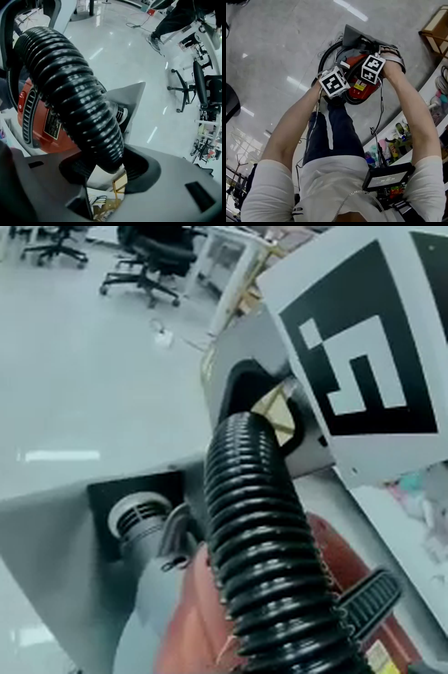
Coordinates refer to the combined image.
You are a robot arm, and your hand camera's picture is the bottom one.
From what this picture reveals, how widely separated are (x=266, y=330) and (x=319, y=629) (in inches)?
5.58

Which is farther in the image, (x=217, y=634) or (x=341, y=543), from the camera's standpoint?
(x=341, y=543)

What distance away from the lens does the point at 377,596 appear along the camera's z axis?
14.5cm

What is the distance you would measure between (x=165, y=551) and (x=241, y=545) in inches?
5.17

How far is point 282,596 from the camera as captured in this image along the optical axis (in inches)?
3.05

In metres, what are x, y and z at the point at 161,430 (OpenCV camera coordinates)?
(-0.216, -0.068, 1.028)

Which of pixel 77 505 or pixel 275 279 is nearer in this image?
pixel 275 279

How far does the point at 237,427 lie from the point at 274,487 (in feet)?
0.165

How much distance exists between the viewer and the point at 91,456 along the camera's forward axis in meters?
0.834

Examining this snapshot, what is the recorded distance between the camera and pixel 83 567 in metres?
0.251

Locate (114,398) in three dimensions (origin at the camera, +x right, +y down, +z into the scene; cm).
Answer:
(-40.4, -19.6, 109.1)

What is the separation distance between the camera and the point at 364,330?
6.9 cm

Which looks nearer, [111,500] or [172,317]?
[111,500]

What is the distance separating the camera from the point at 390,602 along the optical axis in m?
0.145

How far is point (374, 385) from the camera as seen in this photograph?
0.240ft

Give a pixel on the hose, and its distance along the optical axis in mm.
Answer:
[285,614], 73 mm

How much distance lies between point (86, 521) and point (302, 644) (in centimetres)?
23.2

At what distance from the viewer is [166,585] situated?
193 millimetres
